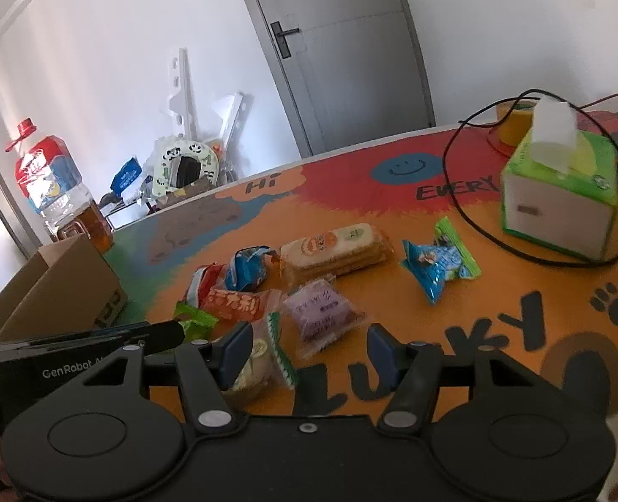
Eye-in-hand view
Prompt: Please determine whether the green-edged cookie pack seen at 264,362 is closer to the camera than the large oil bottle seen at 59,189.
Response: yep

Prompt: From the camera, how far is the purple packet seen at 321,309?
Response: 19.7 centimeters

Prompt: need distance the purple packet seen at 321,309 to the green tissue box seen at 561,202
Response: 18.8 centimeters

Prompt: Give me the range from the camera to the blue-green packet seen at 439,267.
Response: 19.4 centimeters

Prompt: In this picture, how far from the camera is the green tissue box seen at 561,202?
Response: 16.9 centimeters

Prompt: depth from camera for point 558,94
Response: 57.9 centimeters

